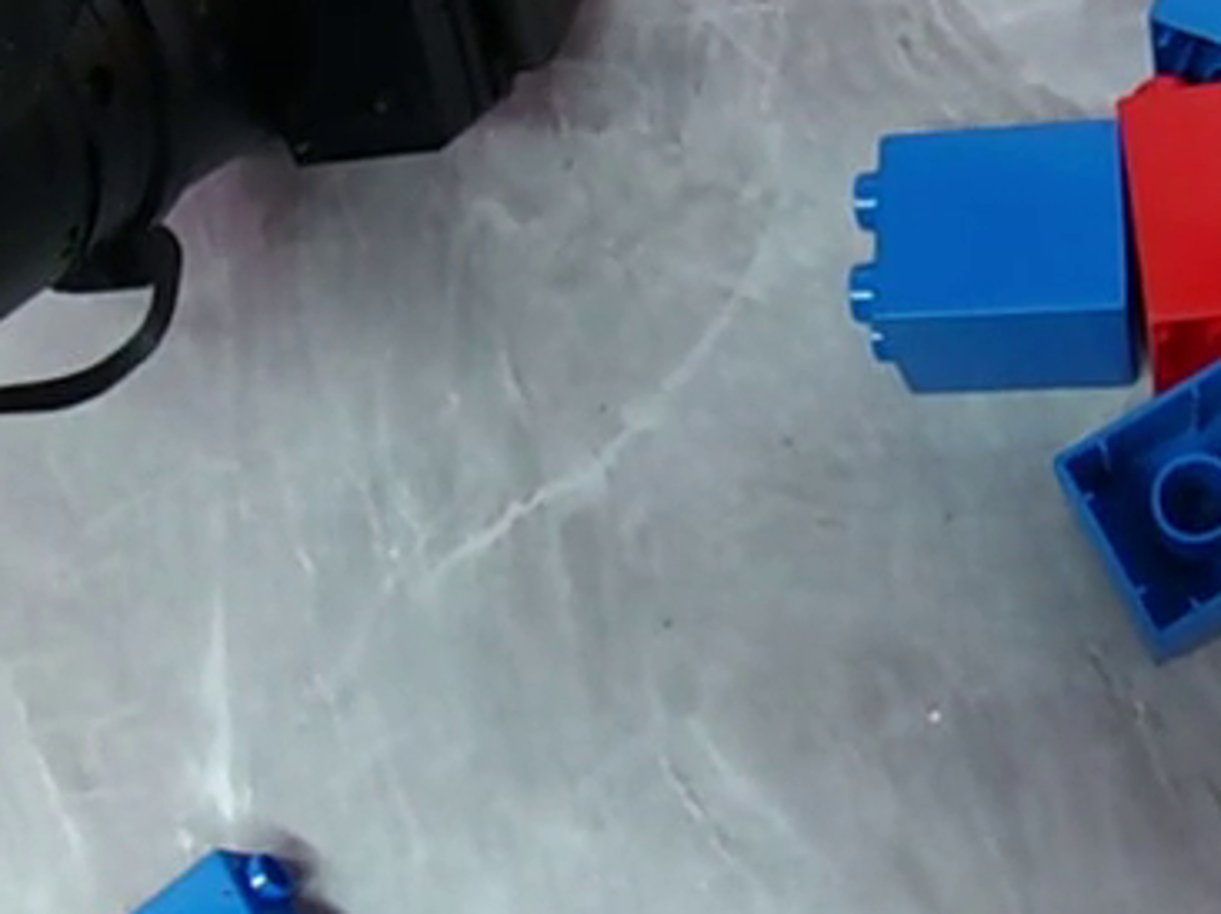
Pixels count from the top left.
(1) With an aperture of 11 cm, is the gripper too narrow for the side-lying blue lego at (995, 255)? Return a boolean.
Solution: False
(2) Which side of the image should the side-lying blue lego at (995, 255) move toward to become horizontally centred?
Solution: left
